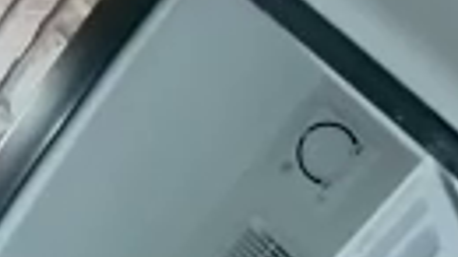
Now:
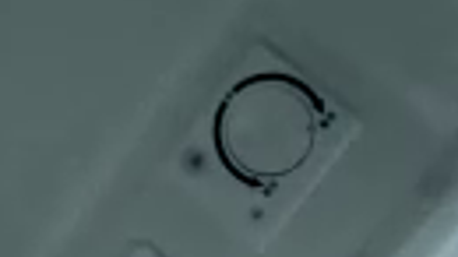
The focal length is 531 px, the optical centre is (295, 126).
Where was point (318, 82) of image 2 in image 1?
[356, 129]
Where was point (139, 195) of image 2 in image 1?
[255, 185]
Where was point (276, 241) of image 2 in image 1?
[332, 213]
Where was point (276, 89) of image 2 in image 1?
[333, 131]
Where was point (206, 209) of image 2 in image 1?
[292, 194]
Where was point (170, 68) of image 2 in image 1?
[274, 117]
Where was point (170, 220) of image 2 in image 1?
[272, 199]
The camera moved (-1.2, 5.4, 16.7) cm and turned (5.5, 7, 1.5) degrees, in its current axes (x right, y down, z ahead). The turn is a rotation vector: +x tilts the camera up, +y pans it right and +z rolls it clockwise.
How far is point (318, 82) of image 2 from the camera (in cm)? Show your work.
Match in image 1: (356, 129)
Lens distortion: small
Corrected for the turn = (356, 129) rotated by (-5.5, -7, -1.5) degrees = (292, 179)
Disparity in y = 179 - 82 = 97 px
Pixels from centre = 179 - 126 = 53 px
Depth = (focal length · move down - pixels from centre · move ahead) / disparity = (531 · 5.4 - 53 · 16.7) / 97 = (2867.4 - 885.1) / 97 = 1982.3 / 97 = 20.4 cm
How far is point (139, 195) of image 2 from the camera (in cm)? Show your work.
Match in image 1: (255, 185)
Lens distortion: small
Corrected for the turn = (255, 185) rotated by (-5.5, -7, -1.5) degrees = (190, 241)
Disparity in x = 190 - 139 = 51 px
Pixels from centre = 190 - 295 = -105 px
Depth = (focal length · move right - pixels from centre · move ahead) / disparity = (531 · (-1.2) - (-105) · 16.7) / 51 = (-637.2 - (-1753.5)) / 51 = 1116.3 / 51 = 21.9 cm
